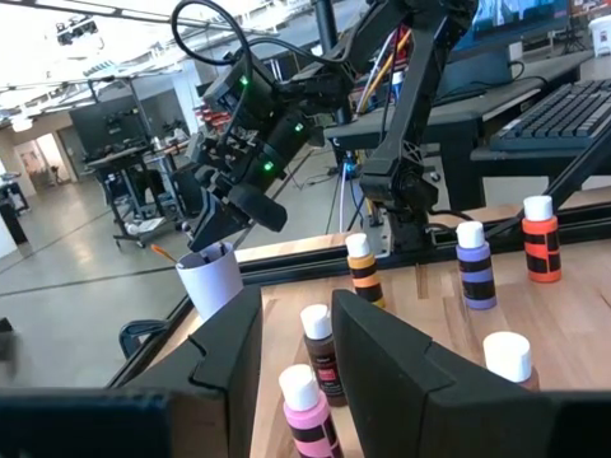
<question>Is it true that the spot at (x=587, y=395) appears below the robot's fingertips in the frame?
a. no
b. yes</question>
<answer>b.</answer>
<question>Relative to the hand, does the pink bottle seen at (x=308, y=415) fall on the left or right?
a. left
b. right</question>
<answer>b.</answer>
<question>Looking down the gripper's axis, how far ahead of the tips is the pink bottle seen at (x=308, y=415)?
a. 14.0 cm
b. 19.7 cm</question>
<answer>a.</answer>
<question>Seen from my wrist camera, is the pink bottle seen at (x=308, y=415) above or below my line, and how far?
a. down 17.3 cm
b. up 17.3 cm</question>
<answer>a.</answer>
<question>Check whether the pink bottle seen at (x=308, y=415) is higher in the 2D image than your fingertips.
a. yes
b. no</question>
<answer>b.</answer>
